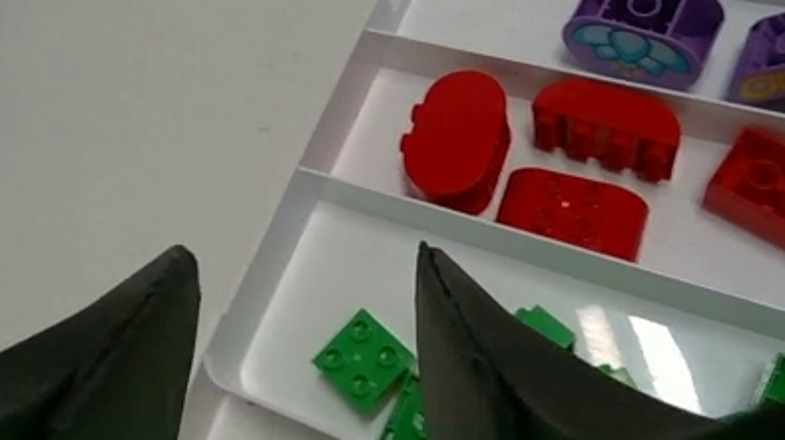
Suppose the robot spins its wrist half a turn around the camera's viewing axis. Would the small green lego at (403, 437) then appear left or right of the purple lego at (642, 26)?
(a) right (b) left

(a) right

Between the purple lego at (642, 26) and the green lego brick at (363, 361), which would max() with key set to pixel x return, the green lego brick at (363, 361) or the purple lego at (642, 26)?
(a) the green lego brick (b) the purple lego

(b) the purple lego

Suppose the image is a map with north at the bottom. Is the small green lego at (403, 437) north of the purple lego at (642, 26)?
(a) no (b) yes

(b) yes

